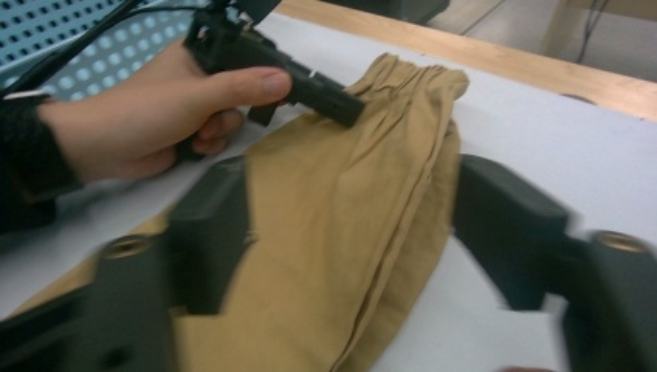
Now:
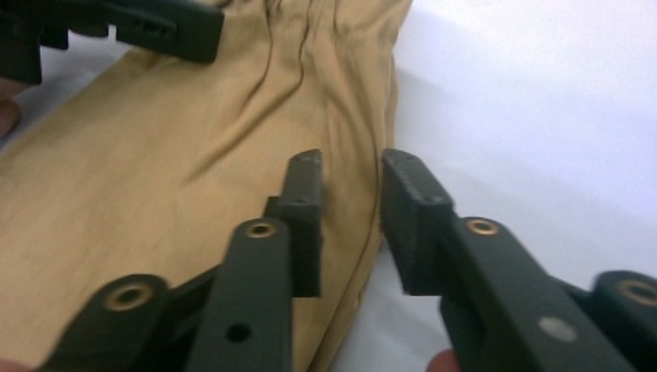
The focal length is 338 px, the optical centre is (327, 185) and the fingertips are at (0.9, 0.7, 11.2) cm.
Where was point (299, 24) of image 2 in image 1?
[406, 100]
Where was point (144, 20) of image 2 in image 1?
[333, 103]
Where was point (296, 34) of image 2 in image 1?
[404, 105]
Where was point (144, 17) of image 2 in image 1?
[333, 101]
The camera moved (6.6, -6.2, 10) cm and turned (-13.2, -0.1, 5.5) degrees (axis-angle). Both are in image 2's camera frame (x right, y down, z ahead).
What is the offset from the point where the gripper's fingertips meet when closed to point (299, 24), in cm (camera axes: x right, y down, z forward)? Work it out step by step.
In image 1: (406, 100)
Lens distortion: small
With the camera's turn undone = (406, 100) rotated by (13.2, 0.1, -5.5) degrees = (401, 2)
Disparity in x = 401 - 299 = 102 px
Pixels from centre = 401 - 327 = 74 px
Depth = (focal length * move right - pixels from centre * move ahead) / disparity = (338 * 6.6 - 74 * 10) / 102 = (2230.8 - 740) / 102 = 1490.8 / 102 = 14.6 cm
Right of the camera = (x - centre x) * depth / focal length = (299 - 327) * 14.6 / 338 = -1.2 cm
Down from the camera = (y - centre y) * depth / focal length = (24 - 185) * 14.6 / 338 = -7.0 cm
From the fingertips = (right, down, depth) - fingertips = (-1.2, -7.0, 14.6) - (0.9, 0.7, 11.2) = (-2.1, -7.7, 3.4) cm
Would the fingertips close on that exact spot? no
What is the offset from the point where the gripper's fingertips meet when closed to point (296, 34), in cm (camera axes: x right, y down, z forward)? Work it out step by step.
In image 1: (404, 105)
Lens distortion: small
With the camera's turn undone = (404, 105) rotated by (13.2, 0.1, -5.5) degrees = (399, 8)
Disparity in x = 399 - 296 = 103 px
Pixels from centre = 399 - 327 = 72 px
Depth = (focal length * move right - pixels from centre * move ahead) / disparity = (338 * 6.6 - 72 * 10) / 103 = (2230.8 - 720) / 103 = 1510.8 / 103 = 14.7 cm
Right of the camera = (x - centre x) * depth / focal length = (296 - 327) * 14.7 / 338 = -1.3 cm
Down from the camera = (y - centre y) * depth / focal length = (34 - 185) * 14.7 / 338 = -6.6 cm
From the fingertips = (right, down, depth) - fingertips = (-1.3, -6.6, 14.7) - (0.9, 0.7, 11.2) = (-2.2, -7.3, 3.5) cm
Would the fingertips close on that exact spot? no
